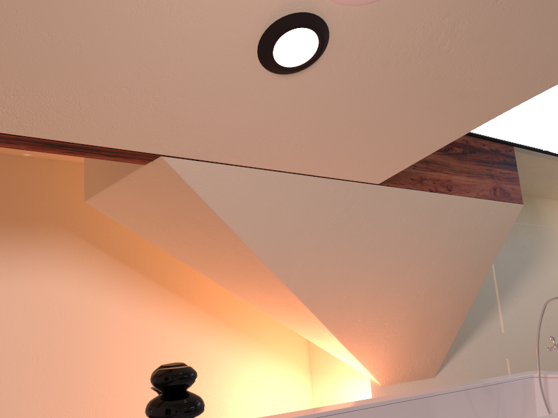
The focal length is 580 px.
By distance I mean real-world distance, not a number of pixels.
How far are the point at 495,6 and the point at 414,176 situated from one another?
38.1 inches

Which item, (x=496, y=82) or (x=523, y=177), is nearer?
(x=496, y=82)

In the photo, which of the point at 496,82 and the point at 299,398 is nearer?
the point at 496,82

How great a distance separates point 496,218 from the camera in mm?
3297

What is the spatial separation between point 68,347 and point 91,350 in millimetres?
123

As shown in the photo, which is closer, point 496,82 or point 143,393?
point 496,82

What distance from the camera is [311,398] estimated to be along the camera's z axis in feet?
12.6

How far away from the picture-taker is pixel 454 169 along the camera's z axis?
305 centimetres

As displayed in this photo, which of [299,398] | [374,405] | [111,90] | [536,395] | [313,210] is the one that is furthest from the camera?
[299,398]

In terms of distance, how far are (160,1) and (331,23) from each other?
0.56 metres

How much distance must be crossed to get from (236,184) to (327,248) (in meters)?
0.64

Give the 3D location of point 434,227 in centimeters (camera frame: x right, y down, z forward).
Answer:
(81, 10, 303)

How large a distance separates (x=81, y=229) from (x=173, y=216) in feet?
3.20

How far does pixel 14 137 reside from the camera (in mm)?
1739

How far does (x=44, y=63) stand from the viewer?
159 centimetres

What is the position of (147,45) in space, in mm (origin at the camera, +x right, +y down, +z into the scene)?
(-379, -470, 1668)

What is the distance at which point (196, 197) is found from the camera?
7.17 feet

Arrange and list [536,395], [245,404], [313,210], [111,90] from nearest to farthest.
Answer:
[111,90] → [313,210] → [536,395] → [245,404]

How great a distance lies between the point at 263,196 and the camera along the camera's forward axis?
2.33 meters

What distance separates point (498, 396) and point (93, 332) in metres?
2.03

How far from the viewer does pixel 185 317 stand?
340 cm

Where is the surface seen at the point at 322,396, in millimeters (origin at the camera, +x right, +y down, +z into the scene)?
(283, 1235, 3770)

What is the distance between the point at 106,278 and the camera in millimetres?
3162
